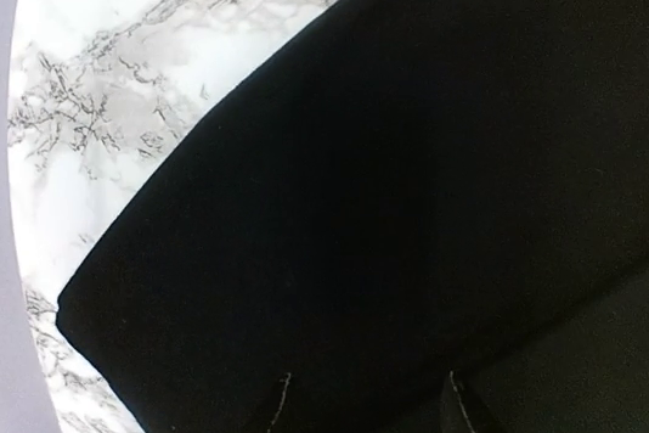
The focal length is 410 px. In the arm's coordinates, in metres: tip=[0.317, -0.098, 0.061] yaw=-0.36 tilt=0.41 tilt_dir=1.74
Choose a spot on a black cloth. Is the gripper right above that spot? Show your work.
Black cloth: at (472, 147)
Going straight down, the gripper lands at: (401, 321)
Gap right in the picture ≈ 0.024 m
Gap up in the picture ≈ 0.061 m
Picture right, in the arm's axes = (cos(yaw), sin(yaw)) = (cos(-0.36), sin(-0.36)) = (0.936, -0.352)
Picture up, in the arm's axes = (-sin(yaw), cos(yaw)) = (0.352, 0.936)
Move = gap right × picture right + gap up × picture up = 0.024 × (0.936, -0.352) + 0.061 × (0.352, 0.936) = (0.044, 0.049) m
New position = tip + move = (0.317, -0.098) + (0.044, 0.049) = (0.361, -0.049) m
Distance to move = √(0.044² + 0.049²) = 0.066 m
Lined up (within 0.02 m)? 0.066 ≥ 0.02, so no
